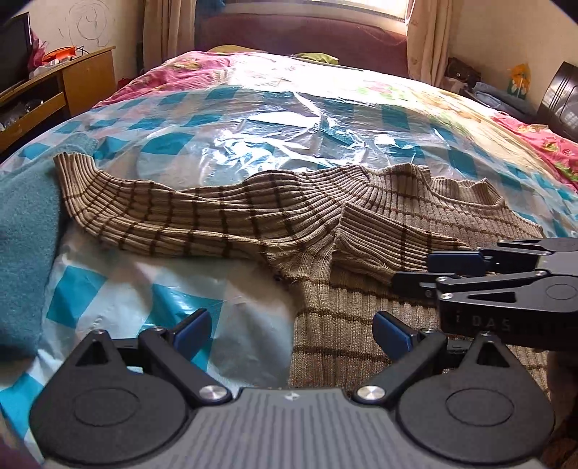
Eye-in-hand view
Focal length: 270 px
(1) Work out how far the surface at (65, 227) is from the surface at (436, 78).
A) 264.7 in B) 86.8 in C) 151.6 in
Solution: B) 86.8 in
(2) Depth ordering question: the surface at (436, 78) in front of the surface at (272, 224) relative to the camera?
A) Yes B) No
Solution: B) No
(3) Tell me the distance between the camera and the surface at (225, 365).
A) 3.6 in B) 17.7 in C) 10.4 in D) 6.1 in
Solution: D) 6.1 in
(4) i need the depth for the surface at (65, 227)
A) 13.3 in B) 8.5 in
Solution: B) 8.5 in
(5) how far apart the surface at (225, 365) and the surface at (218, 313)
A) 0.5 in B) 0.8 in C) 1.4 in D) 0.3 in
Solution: C) 1.4 in
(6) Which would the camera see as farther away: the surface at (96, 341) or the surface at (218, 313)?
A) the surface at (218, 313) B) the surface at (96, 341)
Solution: A) the surface at (218, 313)
